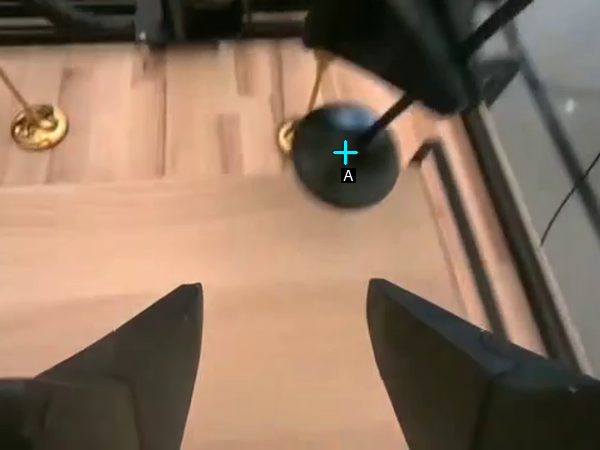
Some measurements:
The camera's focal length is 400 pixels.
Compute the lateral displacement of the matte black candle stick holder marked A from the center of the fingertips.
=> 4.8 cm right
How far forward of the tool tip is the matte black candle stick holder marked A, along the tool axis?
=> 15.2 cm
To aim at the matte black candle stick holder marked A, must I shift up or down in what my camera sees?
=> Up
